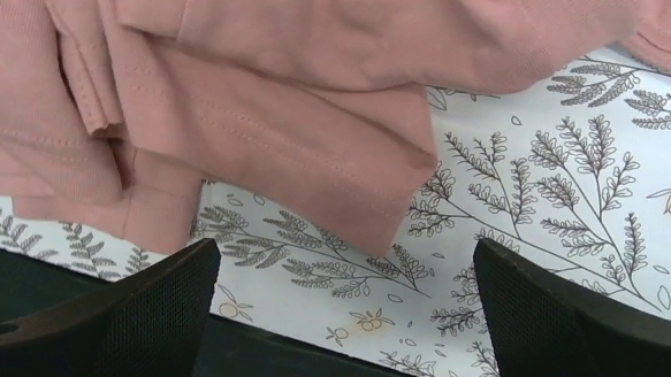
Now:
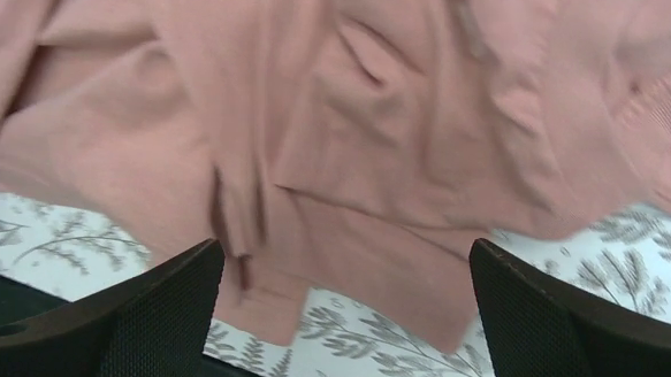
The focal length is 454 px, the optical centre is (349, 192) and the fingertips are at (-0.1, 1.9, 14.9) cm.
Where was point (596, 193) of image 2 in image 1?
[565, 25]
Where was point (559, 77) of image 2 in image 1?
out of view
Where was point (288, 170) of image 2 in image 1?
[138, 2]
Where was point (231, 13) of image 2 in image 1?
out of view
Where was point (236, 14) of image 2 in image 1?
out of view
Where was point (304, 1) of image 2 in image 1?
out of view
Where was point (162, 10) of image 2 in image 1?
out of view
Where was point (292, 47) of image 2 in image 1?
out of view
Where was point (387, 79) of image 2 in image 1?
out of view
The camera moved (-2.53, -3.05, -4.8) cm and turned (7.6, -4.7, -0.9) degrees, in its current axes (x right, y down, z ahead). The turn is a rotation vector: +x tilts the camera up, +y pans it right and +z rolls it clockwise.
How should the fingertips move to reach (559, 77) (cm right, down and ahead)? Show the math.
In image 1: out of view, so can't triangulate
Depth ≈ 16.4 cm
Right of the camera = (x − centre x) × depth ÷ focal length = (559 − 349) × 16.4 ÷ 454 = 7.6 cm
Down from the camera = (y − centre y) × depth ÷ focal length = (77 − 192) × 16.4 ÷ 454 = -4.2 cm
From the fingertips = (right, down, depth) − fingertips = (7.6, -4.2, 16.4) − (-0.1, 1.9, 14.9) = (7.7, -6.1, 1.5) cm
Between the fingers? no
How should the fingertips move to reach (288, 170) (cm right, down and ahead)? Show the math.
In image 1: (138, 2)
Lens distortion: small
Corrected for the turn = (138, 2) rotated by (-7.6, 4.7, 0.9) degrees = (192, 72)
Disparity in y = 72 − 170 = -98 px
Pixels from centre = 72 − 192 = -120 px
Depth = (focal length × move down − pixels from centre × move ahead) ÷ disparity = (454 × (-3.05) − (-120) × (-4.8)) ÷ (-98) = (-1384.7 − 576) ÷ (-98) = -1960.7 ÷ (-98) = 20.0 cm
Right of the camera = (x − centre x) × depth ÷ focal length = (288 − 349) × 20.0 ÷ 454 = -2.7 cm
Down from the camera = (y − centre y) × depth ÷ focal length = (170 − 192) × 20.0 ÷ 454 = -1.0 cm
From the fingertips = (right, down, depth) − fingertips = (-2.7, -1.0, 20.0) − (-0.1, 1.9, 14.9) = (-2.6, -2.9, 5.1) cm
Between the fingers? no
